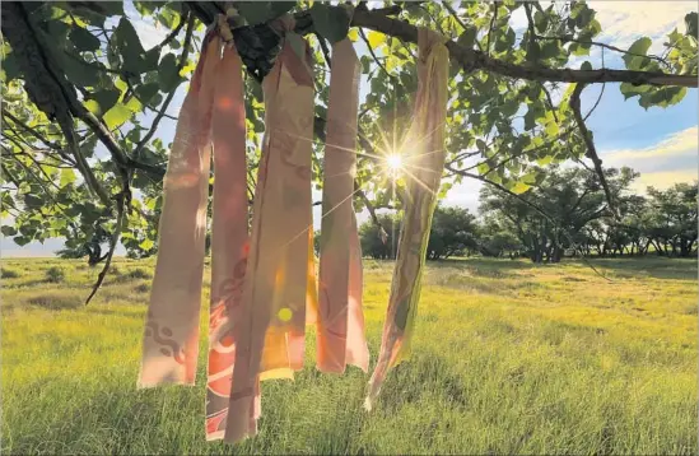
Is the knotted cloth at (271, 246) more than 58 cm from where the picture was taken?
yes

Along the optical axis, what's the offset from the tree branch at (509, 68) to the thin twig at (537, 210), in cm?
28

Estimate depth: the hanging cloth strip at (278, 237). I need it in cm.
135

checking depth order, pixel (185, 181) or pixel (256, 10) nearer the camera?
pixel (256, 10)

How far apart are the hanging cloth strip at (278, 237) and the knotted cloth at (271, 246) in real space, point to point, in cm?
2

